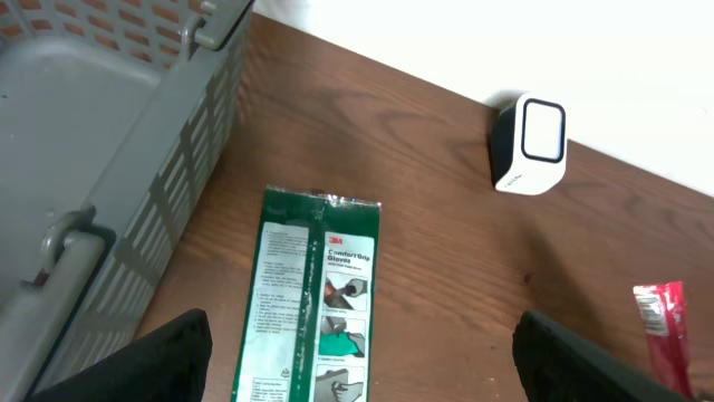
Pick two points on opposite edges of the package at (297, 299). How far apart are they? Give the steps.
Real size ~ 13.7 cm
Edges: (250, 294), (372, 309)
Size in the image = sqrt((372 - 250)**2 + (309 - 294)**2) = 123 px
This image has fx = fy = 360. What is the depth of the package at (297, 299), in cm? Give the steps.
Distance = focal length * real size / size in the image = 360 * 13.7 / 123 = 40.1 cm
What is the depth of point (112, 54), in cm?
41.0
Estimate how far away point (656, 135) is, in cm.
57.2
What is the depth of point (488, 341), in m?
0.446
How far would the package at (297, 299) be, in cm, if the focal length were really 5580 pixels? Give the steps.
Distance = focal length * real size / size in the image = 5580 * 13.7 / 123 = 621.5 cm
